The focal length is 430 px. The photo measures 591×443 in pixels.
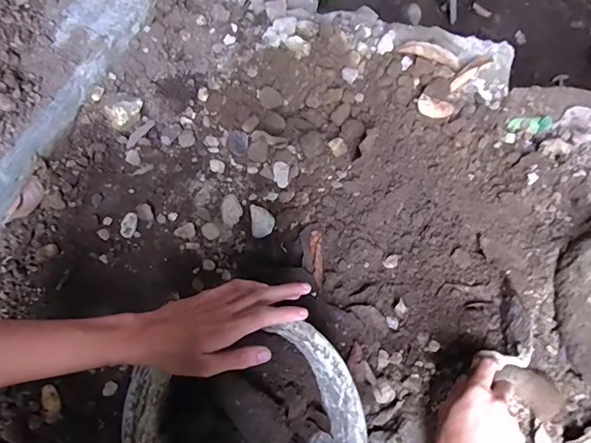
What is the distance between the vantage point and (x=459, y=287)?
2.204ft

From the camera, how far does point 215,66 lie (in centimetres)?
71.0

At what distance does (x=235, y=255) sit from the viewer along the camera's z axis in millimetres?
644

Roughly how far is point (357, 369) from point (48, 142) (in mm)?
546

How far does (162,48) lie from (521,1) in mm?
1947

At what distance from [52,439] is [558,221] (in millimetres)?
757

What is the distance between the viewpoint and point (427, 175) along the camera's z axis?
2.328 feet

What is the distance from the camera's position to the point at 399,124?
0.713 m

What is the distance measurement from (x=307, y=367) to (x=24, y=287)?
42.5 centimetres

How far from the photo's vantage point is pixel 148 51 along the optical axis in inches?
26.86

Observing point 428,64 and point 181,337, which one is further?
point 428,64

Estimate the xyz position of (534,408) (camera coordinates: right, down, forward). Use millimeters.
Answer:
(303, 238, 572)

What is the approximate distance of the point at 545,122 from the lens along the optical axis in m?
0.732

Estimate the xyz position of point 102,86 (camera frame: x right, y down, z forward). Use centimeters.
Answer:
(-29.6, -20.7, 63.6)

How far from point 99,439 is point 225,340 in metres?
0.291

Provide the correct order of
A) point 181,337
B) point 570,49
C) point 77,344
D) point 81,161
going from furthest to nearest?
point 570,49 > point 81,161 > point 181,337 > point 77,344

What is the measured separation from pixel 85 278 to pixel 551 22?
2.165m

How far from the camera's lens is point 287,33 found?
724 mm

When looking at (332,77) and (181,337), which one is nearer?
(181,337)

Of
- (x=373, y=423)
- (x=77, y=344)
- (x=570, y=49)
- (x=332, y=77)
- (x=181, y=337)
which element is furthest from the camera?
(x=570, y=49)

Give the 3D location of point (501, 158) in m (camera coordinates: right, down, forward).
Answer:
(0.323, -0.099, 0.706)

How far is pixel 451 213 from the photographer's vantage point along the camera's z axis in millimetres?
688

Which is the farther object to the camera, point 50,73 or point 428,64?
point 428,64
